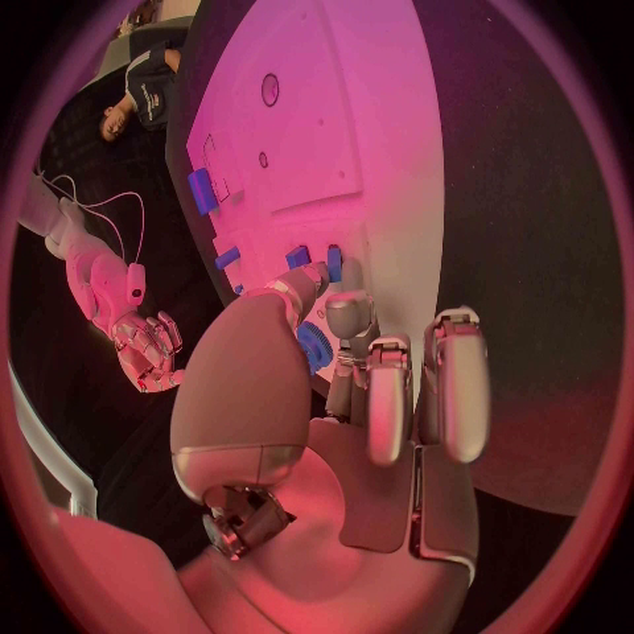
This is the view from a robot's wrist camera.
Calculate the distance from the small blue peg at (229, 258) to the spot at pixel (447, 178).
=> 10.6 inches
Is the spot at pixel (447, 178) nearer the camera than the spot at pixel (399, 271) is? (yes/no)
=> yes
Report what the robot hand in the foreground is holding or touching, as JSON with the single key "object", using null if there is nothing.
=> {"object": "small blue piece"}
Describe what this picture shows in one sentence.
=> A robot hand reaches over a pale table with a board and several blue parts under pinkish light, with another robot arm and a person in the background.
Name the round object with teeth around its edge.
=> A blue gear
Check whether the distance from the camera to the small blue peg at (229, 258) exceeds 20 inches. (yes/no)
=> no
